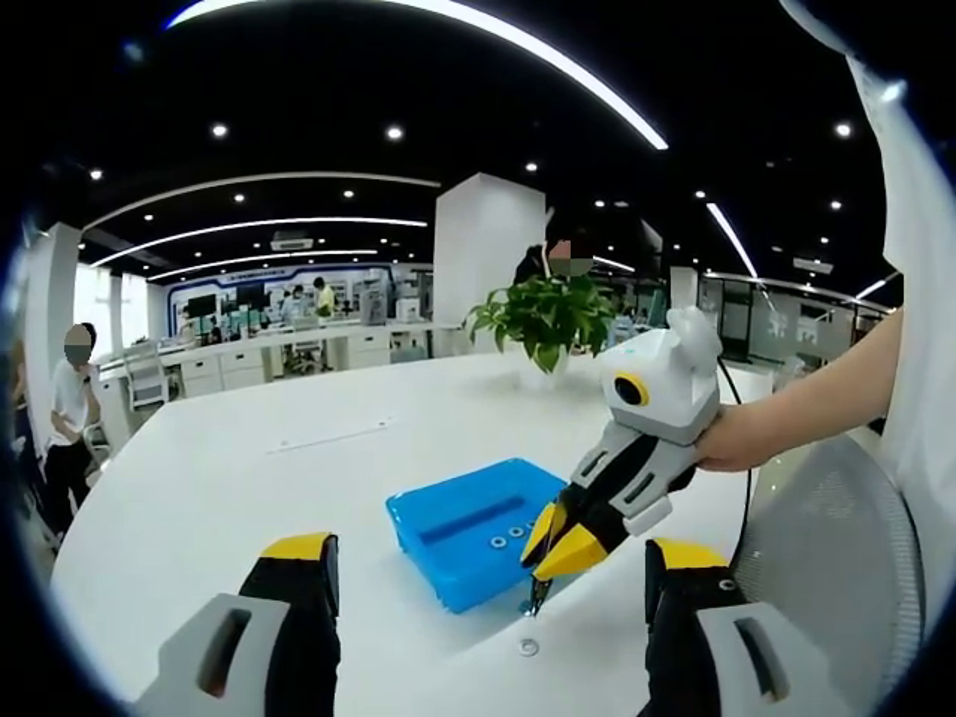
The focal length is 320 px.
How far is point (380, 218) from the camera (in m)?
3.919
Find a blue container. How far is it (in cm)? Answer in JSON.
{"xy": [453, 522], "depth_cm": 30.9}
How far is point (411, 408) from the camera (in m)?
0.676
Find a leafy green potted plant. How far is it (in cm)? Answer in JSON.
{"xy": [553, 314], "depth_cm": 70.0}
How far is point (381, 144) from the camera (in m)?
2.195
